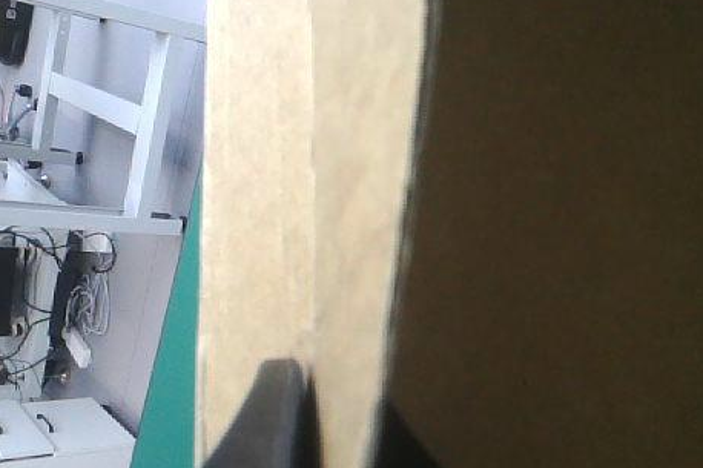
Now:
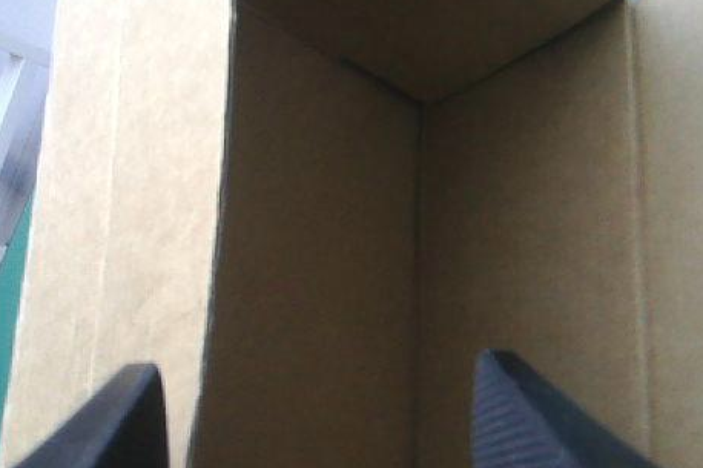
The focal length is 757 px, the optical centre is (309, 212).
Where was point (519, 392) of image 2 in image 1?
on the gripper
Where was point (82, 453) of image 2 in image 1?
on the gripper
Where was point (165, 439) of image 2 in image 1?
on the gripper
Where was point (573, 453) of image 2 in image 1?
on the gripper
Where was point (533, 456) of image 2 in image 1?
on the gripper
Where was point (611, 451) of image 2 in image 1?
on the gripper
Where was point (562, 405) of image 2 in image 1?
on the gripper
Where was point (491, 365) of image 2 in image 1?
on the gripper
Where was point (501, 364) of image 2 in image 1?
on the gripper
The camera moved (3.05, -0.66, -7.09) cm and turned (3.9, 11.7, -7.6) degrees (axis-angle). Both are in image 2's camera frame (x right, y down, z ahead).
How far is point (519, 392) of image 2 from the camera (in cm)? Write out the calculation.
Same point in image 1: it moves with the camera, so can't triangulate
Depth ≈ 10.0 cm
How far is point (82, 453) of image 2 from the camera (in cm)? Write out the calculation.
Same point in image 1: it moves with the camera, so can't triangulate
Depth ≈ 8.9 cm
